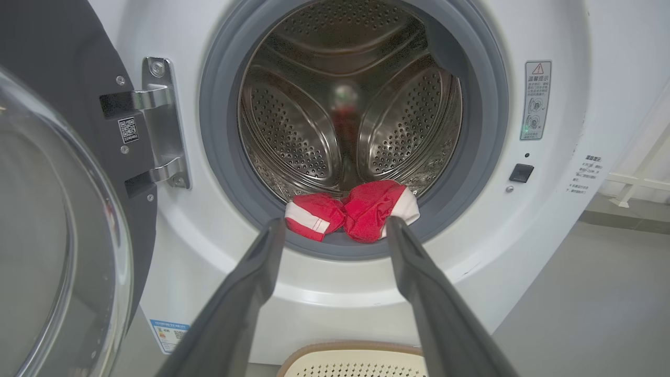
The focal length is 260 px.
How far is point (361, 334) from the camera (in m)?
0.440
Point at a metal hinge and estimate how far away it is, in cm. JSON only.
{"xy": [152, 100], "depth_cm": 24.1}
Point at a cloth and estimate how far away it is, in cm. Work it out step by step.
Pixel: (315, 213)
Edge pixels: (287, 204), (342, 225)
Size in pixels = sqrt((342 - 287)^2 + (225 - 204)^2) = 59 px
True size: about 8.9 cm
Depth = focal length * true size / size in pixels = 260 * 8.9 / 59 = 39.2 cm
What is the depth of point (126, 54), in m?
0.229
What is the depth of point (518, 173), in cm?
30.1
